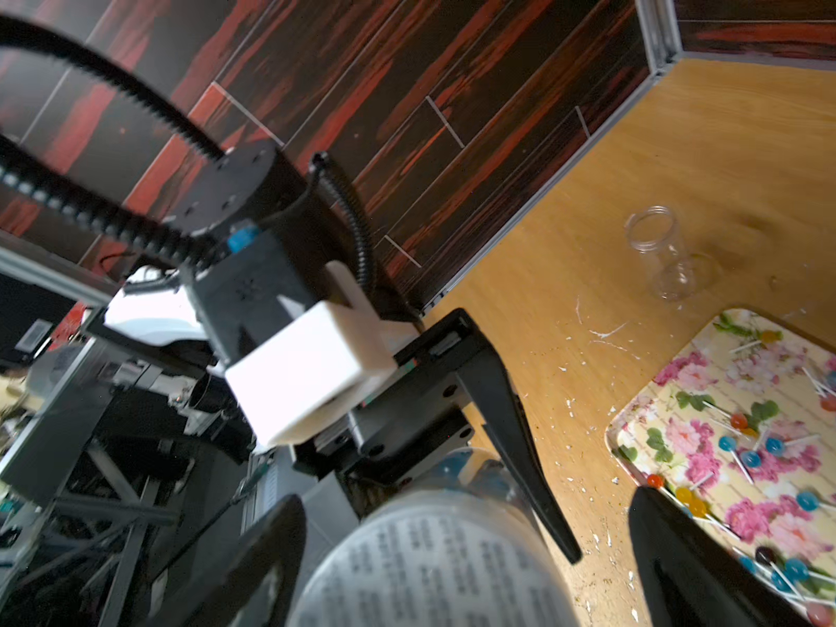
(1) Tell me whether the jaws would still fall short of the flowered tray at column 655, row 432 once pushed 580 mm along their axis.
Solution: Nope.
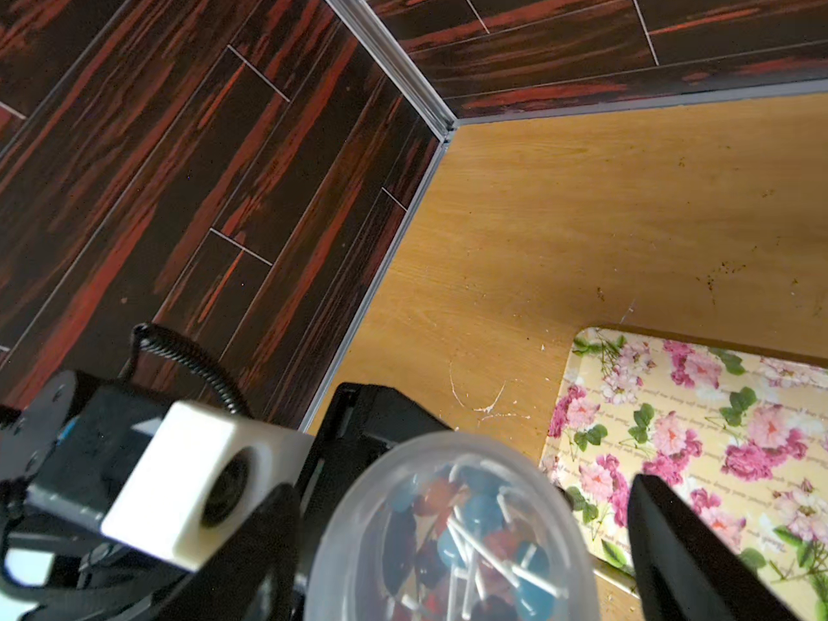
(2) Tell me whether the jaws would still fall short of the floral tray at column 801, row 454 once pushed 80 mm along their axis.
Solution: Yep.
